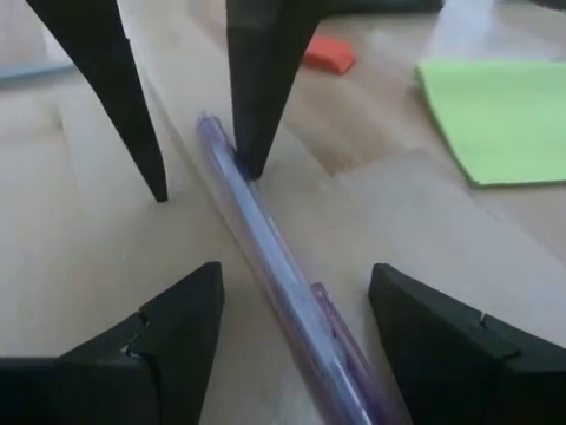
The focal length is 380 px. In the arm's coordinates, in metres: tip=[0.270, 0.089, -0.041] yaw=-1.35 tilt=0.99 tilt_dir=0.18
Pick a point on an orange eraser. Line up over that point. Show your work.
Orange eraser: pixel (329, 53)
Where the gripper would land: (296, 287)
Offset right in the image ≈ 0.026 m
Offset up in the image ≈ 0.140 m
Image right, in the arm's axes = (cos(yaw), sin(yaw)) = (cos(-1.35), sin(-1.35)) = (0.219, -0.976)
Image up, in the arm's axes = (-sin(yaw), cos(yaw)) = (0.976, 0.219)
Move = offset right × image right + offset up × image up = 0.026 × (0.219, -0.976) + 0.140 × (0.976, 0.219) = (0.142, 0.005) m
New position = tip + move = (0.270, 0.089) + (0.142, 0.005) = (0.412, 0.094) m
Distance to move = √(0.142² + 0.005²) = 0.142 m
Lined up before moving (within 0.02 m)? 0.142 ≥ 0.02, so no
